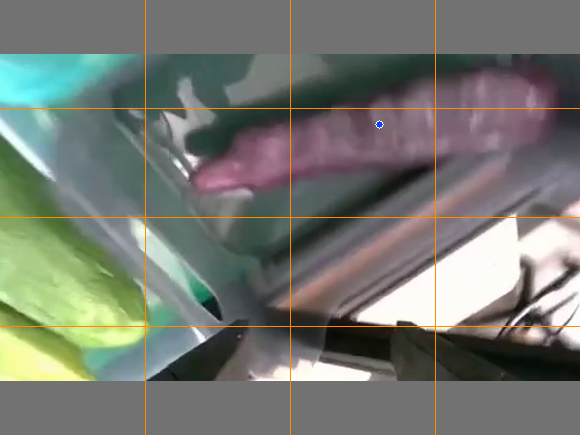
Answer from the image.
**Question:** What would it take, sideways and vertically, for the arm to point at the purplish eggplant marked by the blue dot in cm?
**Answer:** 2.9 right, then 5.6 up

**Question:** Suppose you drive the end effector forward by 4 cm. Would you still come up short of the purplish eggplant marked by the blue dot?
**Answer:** Yes.

